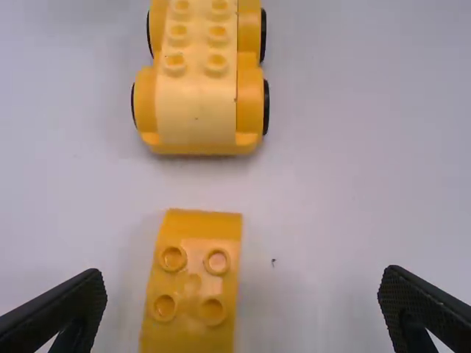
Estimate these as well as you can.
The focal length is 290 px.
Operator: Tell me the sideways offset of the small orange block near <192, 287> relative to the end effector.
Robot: Left by 1.7 centimeters.
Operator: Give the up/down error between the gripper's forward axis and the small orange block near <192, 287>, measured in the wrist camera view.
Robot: Down by 0.4 centimeters.
